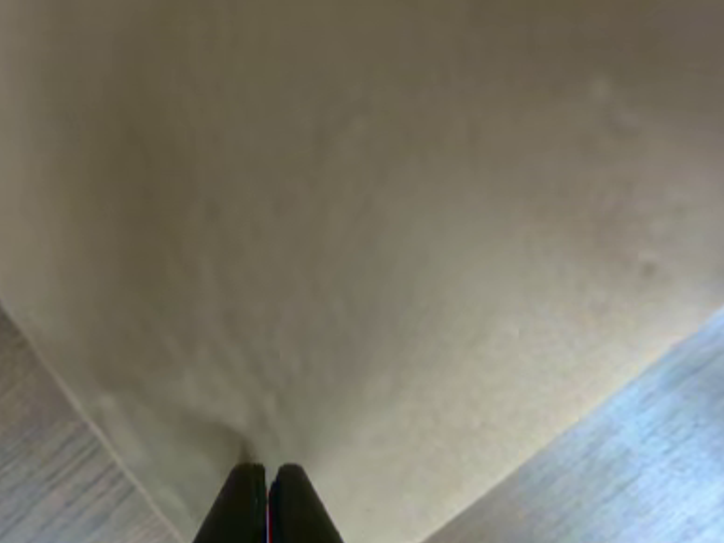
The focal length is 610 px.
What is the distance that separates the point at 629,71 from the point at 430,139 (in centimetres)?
8.2

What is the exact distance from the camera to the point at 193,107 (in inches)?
7.28

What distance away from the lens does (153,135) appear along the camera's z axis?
183mm

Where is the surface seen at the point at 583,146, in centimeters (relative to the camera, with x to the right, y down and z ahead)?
(8.1, -4.6, 23.8)

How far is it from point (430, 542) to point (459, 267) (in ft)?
0.372

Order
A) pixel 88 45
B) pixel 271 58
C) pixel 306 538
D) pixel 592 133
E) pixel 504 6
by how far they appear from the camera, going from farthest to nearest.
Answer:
1. pixel 592 133
2. pixel 504 6
3. pixel 271 58
4. pixel 88 45
5. pixel 306 538

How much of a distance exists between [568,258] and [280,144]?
121mm

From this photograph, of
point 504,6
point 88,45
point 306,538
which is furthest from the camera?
point 504,6

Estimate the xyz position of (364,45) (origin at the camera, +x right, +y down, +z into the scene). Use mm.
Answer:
(0, -74, 202)

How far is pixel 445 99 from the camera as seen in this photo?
0.707 ft

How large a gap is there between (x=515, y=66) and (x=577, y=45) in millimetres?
25

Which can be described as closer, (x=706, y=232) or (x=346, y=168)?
(x=346, y=168)

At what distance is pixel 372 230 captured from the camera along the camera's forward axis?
0.212 meters

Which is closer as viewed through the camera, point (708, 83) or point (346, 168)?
point (346, 168)

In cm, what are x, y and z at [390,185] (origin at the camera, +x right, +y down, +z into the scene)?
(0.9, -3.0, 21.3)

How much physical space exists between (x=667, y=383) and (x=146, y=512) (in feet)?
0.721

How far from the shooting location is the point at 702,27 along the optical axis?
24.2 centimetres

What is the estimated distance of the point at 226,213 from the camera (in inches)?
7.63

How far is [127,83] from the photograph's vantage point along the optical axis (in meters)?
0.177

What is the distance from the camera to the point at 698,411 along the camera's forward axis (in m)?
0.283

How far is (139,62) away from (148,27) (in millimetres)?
11

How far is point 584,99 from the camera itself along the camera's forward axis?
0.768ft

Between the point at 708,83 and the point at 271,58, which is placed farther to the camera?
the point at 708,83
